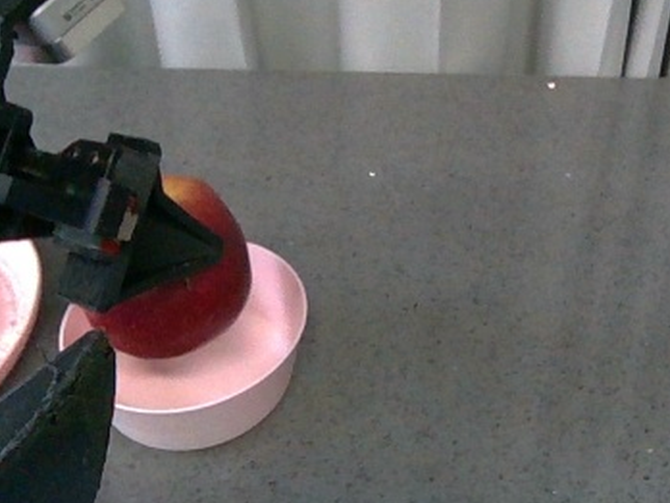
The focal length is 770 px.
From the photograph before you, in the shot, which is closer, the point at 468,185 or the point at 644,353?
the point at 644,353

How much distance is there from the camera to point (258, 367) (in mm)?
424

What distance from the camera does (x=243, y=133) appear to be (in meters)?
0.634

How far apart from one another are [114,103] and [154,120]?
0.058 meters

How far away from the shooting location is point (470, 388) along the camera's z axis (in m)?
0.407

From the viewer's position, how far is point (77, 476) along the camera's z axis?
93mm

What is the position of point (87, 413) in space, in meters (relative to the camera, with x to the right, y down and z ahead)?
(-0.029, 0.019, 0.094)

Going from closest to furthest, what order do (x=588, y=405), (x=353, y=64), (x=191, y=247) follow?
(x=191, y=247) → (x=588, y=405) → (x=353, y=64)

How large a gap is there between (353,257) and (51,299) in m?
0.186

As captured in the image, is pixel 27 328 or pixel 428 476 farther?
pixel 27 328

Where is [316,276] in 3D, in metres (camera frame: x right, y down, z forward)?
(-0.011, 0.015, 0.484)

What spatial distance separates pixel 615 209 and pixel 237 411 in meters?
0.310

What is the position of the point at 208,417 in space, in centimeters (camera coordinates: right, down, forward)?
(-5.8, 7.6, 36.5)

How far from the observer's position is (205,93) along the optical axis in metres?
0.701

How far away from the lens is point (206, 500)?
0.361 m

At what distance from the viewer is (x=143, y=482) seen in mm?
369

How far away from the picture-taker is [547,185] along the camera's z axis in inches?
21.95

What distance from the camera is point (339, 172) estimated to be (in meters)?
0.580

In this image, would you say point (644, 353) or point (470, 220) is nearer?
point (644, 353)

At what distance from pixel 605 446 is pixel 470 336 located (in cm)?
9.5

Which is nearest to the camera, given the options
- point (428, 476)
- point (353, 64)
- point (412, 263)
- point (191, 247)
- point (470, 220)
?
point (191, 247)

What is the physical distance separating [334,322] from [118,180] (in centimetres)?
19.5

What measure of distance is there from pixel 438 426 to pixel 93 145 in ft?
0.707
